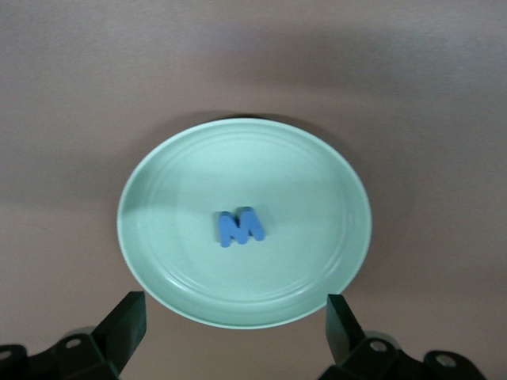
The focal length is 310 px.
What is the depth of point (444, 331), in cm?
34.0
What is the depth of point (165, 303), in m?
0.273
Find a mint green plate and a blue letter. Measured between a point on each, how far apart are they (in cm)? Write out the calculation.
Mint green plate: pixel (230, 164), depth: about 23.9 cm
Blue letter: pixel (249, 226), depth: about 25.6 cm
Offset in the image plane: about 5.2 cm
Depth offset = 25.6 - 23.9 = 1.7 cm
Distance = sqrt(offset in the image plane^2 + depth offset^2) = sqrt(5.2^2 + 1.7^2) = 5.5 cm
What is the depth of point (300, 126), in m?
0.233
